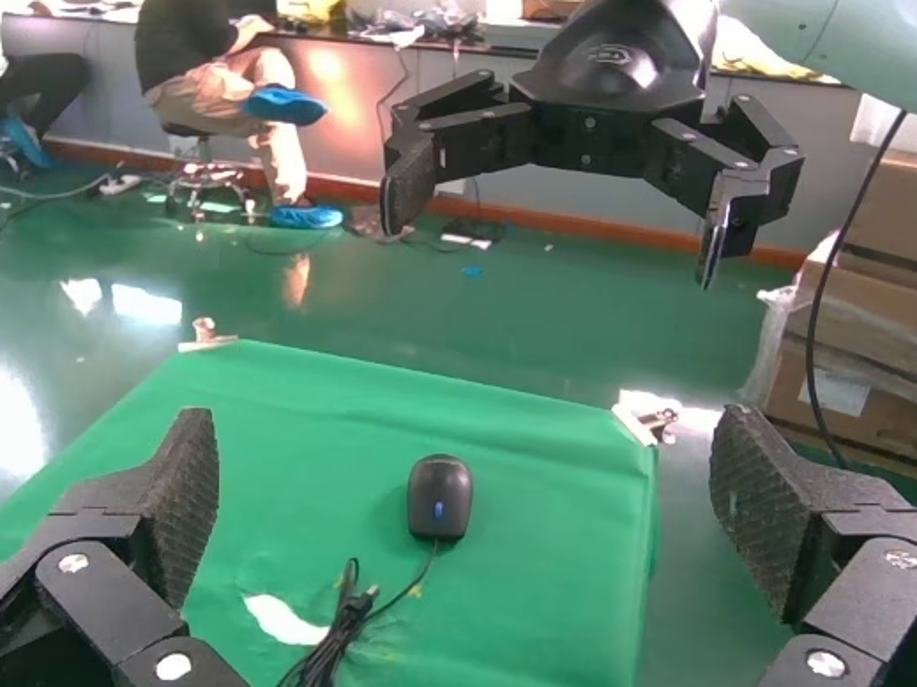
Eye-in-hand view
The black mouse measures 5.9 cm across.
